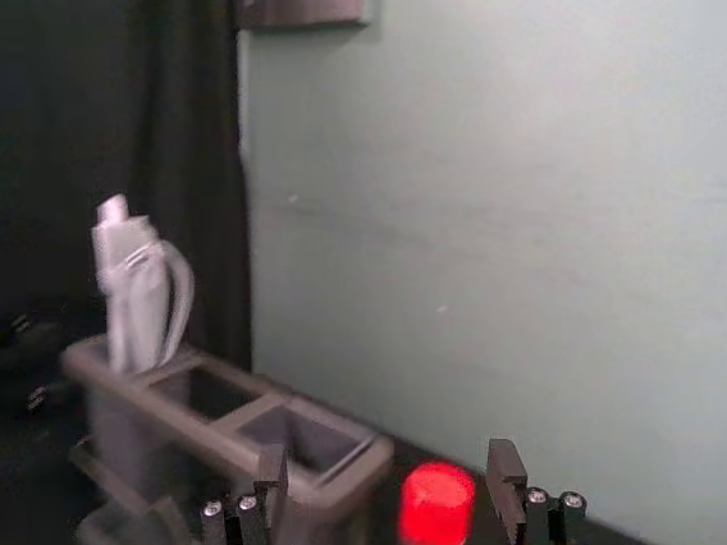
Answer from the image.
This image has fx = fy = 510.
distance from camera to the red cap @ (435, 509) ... 0.213 m
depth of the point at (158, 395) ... 0.304 m
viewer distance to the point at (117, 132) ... 0.836 m
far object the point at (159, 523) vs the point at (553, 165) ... The point at (553, 165)
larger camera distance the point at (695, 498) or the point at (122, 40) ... The point at (122, 40)
